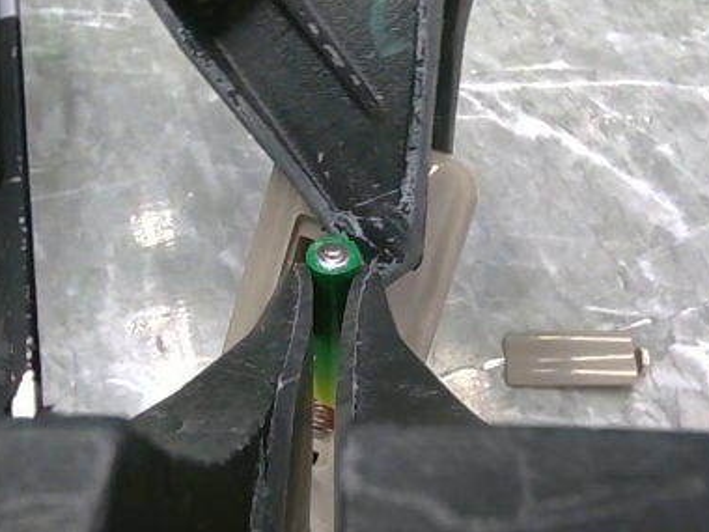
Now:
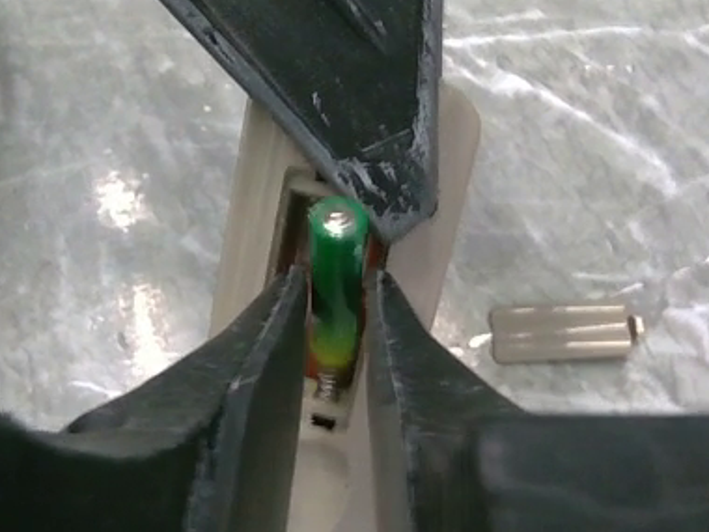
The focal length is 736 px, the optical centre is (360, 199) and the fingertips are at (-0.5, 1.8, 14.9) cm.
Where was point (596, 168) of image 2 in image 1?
[611, 209]
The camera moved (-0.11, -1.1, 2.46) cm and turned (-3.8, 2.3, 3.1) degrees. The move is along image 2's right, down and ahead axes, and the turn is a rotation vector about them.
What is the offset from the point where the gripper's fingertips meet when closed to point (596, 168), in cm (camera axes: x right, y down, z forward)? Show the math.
Same point in image 1: (611, 209)
Lens distortion: small
With the camera's turn undone = (611, 209) rotated by (3.8, -2.3, -3.1) degrees = (578, 148)
Shift in y = 148 - 168 = -20 px
Pixels from centre = 148 - 199 = -51 px
Depth = (focal length * move down - pixels from centre * move ahead) / shift = (736 * (-1.1) - (-51) * 2.46) / (-20) = (-809.6 - (-125.46)) / (-20) = -684.14 / (-20) = 34.2 cm
Right of the camera = (x - centre x) * depth / focal length = (596 - 360) * 34.2 / 736 = 11.0 cm
Down from the camera = (y - centre y) * depth / focal length = (168 - 199) * 34.2 / 736 = -1.4 cm
Offset = (right, down, depth) - fingertips = (11.0, -1.4, 34.2) - (-0.5, 1.8, 14.9) = (11.5, -3.2, 19.3) cm
Would the fingertips close on that exact spot? no
